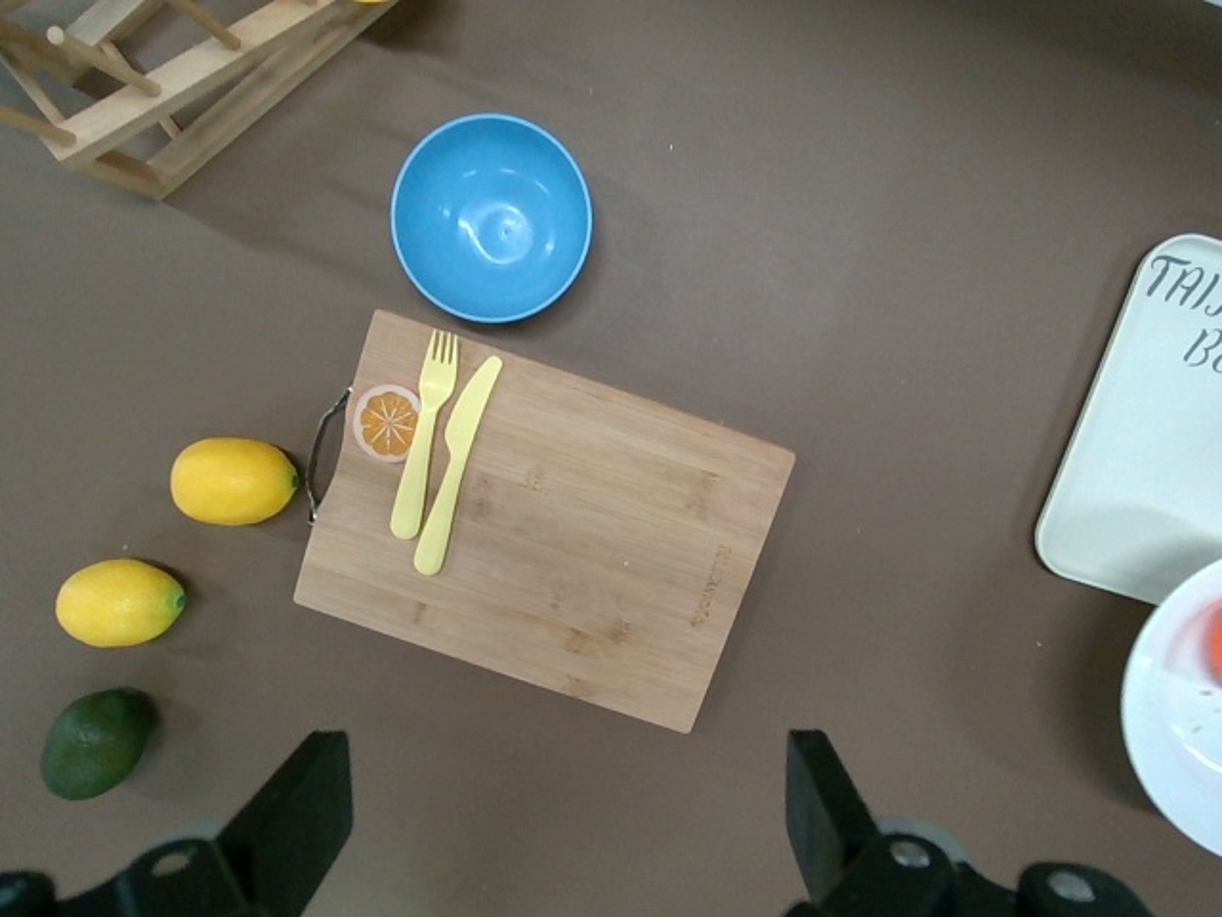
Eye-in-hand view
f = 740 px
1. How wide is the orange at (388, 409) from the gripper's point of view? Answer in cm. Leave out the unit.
4.7
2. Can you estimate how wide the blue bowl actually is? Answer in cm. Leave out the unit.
13.4
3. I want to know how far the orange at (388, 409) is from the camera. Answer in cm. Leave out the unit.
54.7
